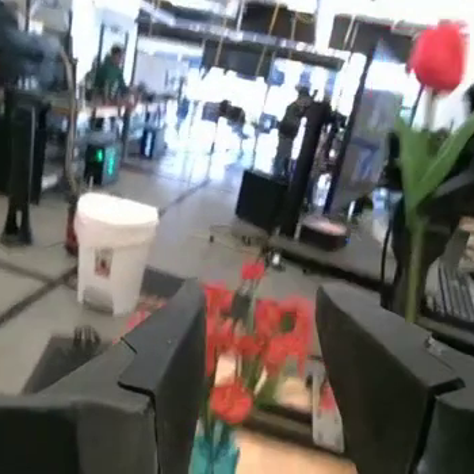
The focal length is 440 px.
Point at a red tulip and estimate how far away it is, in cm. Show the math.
Position in the image: (439, 53)
Endpoints: (430, 88), (447, 22)
Apparent span = √((447 − 430)² + (88 − 22)²) = 68 px
Real span ≈ 4.3 cm
Distance = focal length × real span / apparent span = 440 × 4.3 / 68 = 27.8 cm
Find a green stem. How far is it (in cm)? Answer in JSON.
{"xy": [417, 225], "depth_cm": 35.2}
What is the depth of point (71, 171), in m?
4.626
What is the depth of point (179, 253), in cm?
364.0
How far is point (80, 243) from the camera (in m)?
2.518
